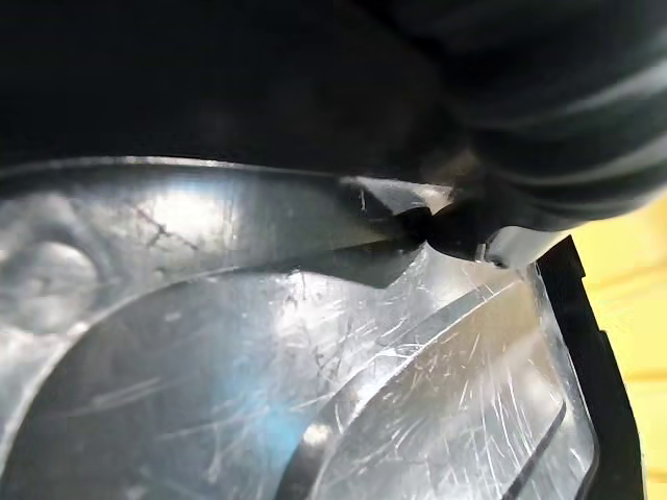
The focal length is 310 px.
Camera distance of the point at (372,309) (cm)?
Approx. 9.3 centimetres.

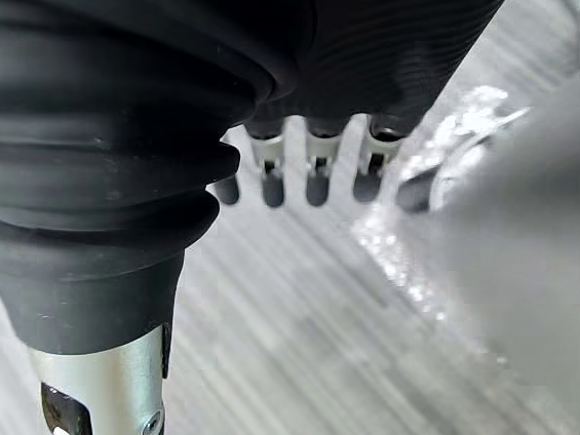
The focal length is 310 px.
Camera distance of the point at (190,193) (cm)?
Approx. 7.0 centimetres.

